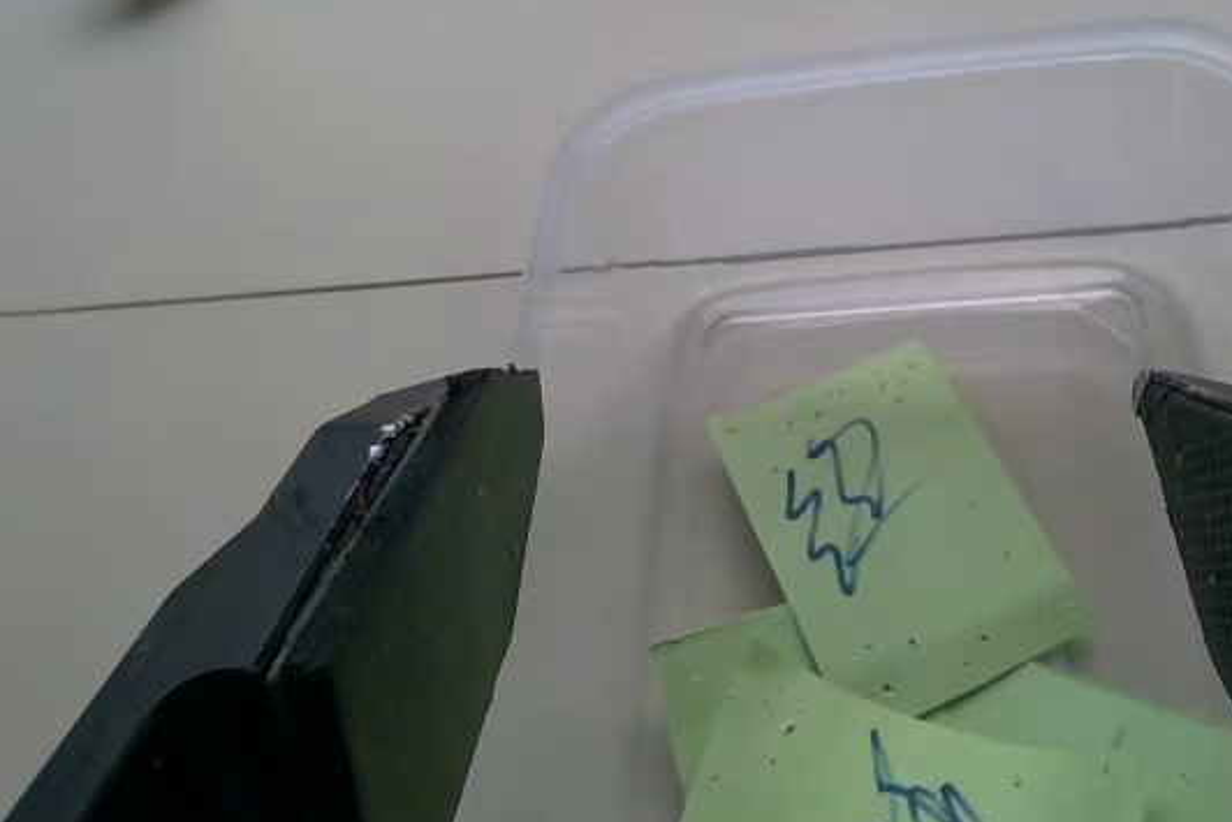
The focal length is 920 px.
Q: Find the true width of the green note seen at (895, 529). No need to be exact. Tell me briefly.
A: I'd say 5 centimeters.
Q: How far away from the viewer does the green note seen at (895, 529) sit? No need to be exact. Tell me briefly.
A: 18 centimeters.
